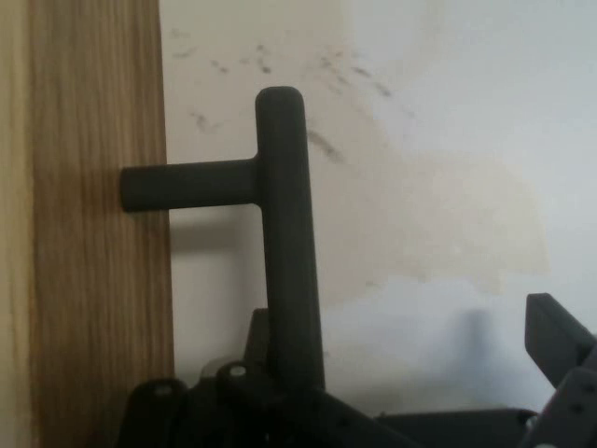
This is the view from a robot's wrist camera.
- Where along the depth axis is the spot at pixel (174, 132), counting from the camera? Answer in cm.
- 23.9 centimeters.
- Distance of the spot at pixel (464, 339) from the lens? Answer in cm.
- 22.2 centimeters.
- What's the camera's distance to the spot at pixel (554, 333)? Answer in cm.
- 15.5 centimeters.
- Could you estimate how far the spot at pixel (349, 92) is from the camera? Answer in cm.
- 23.7 centimeters.
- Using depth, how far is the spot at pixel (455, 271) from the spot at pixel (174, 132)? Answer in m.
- 0.129 meters.
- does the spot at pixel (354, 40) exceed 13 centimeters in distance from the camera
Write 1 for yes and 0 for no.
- 1
